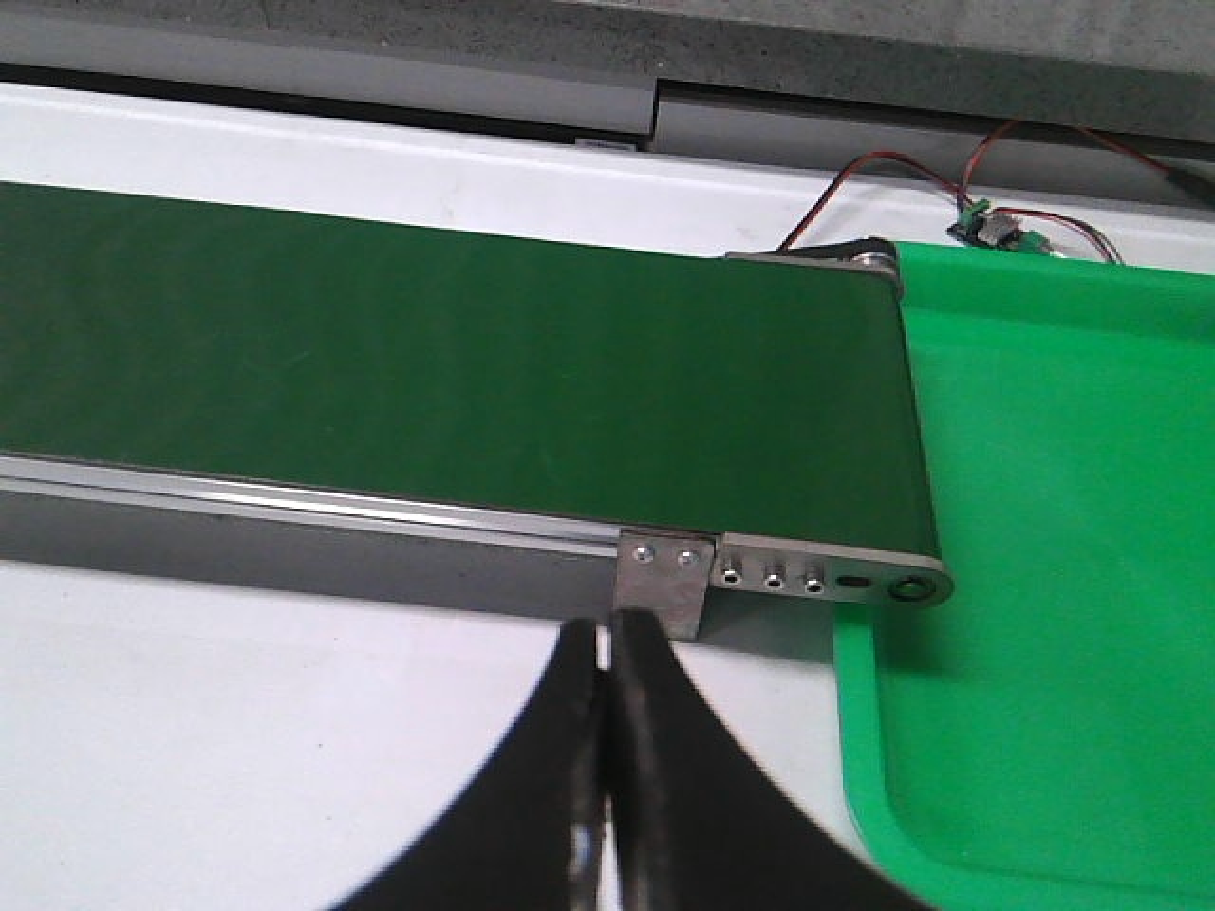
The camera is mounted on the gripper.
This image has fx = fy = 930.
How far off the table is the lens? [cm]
approximately 32.7 cm
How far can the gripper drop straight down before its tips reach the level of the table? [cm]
approximately 21.8 cm
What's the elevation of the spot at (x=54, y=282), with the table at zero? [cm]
approximately 6.8 cm
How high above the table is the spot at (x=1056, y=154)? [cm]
approximately 2.3 cm
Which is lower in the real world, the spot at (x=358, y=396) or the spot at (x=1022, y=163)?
the spot at (x=1022, y=163)
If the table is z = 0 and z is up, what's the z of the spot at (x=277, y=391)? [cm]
approximately 6.8 cm
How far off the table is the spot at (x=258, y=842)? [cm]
approximately 0.0 cm
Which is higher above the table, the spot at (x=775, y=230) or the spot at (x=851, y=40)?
the spot at (x=851, y=40)
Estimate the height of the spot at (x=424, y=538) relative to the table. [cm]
approximately 5.1 cm
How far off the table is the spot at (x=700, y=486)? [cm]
approximately 6.8 cm
